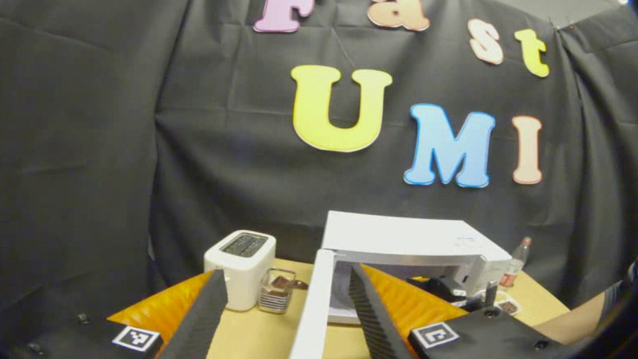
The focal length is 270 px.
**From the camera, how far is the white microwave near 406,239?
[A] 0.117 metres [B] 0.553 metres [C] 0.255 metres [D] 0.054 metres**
B

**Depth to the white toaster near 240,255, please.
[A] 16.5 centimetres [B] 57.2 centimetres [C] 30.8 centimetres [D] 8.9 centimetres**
B

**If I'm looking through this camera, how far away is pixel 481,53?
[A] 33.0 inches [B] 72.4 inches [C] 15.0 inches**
A

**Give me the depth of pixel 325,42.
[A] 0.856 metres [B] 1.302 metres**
A

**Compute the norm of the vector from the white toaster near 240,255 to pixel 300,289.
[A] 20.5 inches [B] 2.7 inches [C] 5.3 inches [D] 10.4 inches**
D

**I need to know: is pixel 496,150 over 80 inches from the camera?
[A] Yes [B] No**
B

